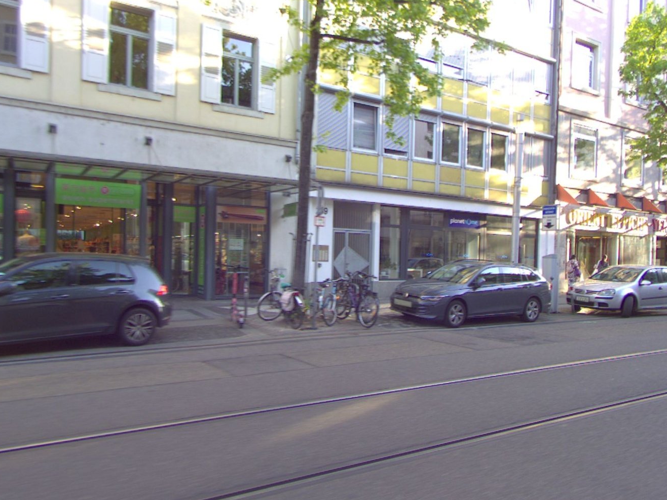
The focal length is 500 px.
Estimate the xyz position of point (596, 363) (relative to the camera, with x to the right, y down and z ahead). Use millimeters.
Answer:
(3693, 1543, 7248)

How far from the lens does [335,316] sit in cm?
1135

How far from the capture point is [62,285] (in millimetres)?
7410

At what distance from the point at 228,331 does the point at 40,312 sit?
3353 mm

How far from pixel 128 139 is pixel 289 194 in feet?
15.7

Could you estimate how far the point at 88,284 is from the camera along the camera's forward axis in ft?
25.1

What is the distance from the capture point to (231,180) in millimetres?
12787

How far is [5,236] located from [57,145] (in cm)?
251

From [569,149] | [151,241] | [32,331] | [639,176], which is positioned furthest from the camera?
[639,176]

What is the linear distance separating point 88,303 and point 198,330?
7.05 ft

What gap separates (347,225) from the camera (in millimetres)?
18047

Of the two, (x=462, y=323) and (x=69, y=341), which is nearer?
(x=69, y=341)

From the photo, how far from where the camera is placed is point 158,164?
11.3 metres

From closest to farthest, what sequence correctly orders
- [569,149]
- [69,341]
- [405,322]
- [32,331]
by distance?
[32,331] < [69,341] < [405,322] < [569,149]

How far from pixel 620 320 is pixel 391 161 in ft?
26.9

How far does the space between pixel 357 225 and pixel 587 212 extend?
12.6m

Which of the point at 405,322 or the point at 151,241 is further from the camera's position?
the point at 151,241

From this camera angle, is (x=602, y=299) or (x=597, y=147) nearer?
(x=602, y=299)

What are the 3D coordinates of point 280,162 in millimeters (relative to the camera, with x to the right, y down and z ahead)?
(-1596, -2515, 14826)

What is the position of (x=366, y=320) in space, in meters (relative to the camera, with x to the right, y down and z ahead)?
(0.71, 1.51, 11.09)

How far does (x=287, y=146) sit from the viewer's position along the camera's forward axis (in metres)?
14.9

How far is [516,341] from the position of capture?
903 centimetres

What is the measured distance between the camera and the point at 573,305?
16268mm
